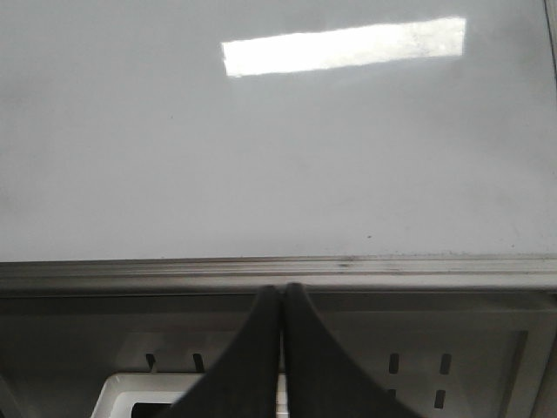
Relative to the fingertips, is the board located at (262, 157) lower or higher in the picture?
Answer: Higher
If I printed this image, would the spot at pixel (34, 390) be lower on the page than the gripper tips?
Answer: Yes
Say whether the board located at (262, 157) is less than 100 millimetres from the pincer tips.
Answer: No
